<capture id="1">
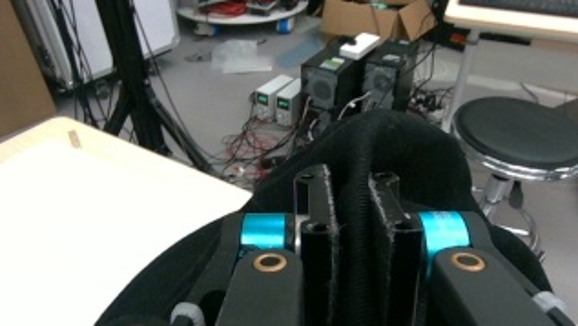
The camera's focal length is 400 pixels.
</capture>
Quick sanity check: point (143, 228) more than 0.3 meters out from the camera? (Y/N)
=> Y
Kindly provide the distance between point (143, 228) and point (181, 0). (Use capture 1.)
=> 2.63 meters
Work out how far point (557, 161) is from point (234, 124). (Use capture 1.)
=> 1.38 meters
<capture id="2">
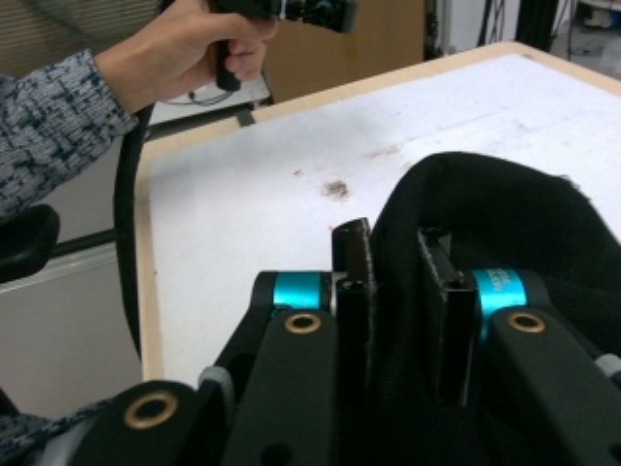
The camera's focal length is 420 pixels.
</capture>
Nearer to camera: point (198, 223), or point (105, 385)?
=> Point (198, 223)
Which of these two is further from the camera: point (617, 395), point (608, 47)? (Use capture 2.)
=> Point (608, 47)
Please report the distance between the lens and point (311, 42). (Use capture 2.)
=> 1.72 meters
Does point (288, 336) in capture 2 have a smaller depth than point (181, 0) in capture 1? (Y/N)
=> Y
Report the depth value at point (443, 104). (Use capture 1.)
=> 1.96 meters
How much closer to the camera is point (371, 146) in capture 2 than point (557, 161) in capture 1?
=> 0.41 meters
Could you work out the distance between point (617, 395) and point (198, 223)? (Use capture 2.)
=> 0.36 meters
